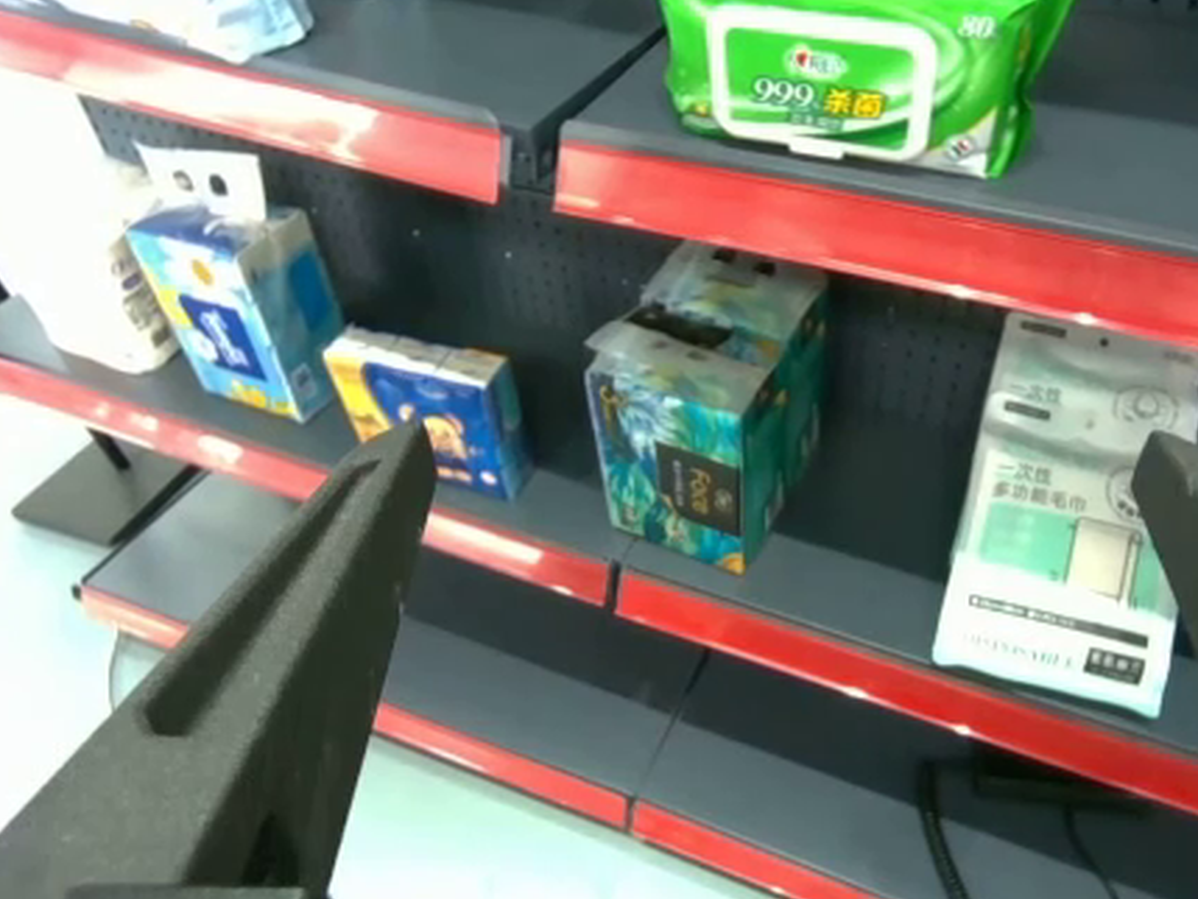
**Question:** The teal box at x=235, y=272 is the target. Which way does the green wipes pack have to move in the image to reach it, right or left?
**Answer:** Left.

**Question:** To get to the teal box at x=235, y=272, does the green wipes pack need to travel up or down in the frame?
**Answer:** Down.

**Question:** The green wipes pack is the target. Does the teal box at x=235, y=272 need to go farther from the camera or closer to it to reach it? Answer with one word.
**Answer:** Closer.

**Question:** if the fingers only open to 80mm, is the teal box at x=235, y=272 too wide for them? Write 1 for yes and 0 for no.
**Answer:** 1

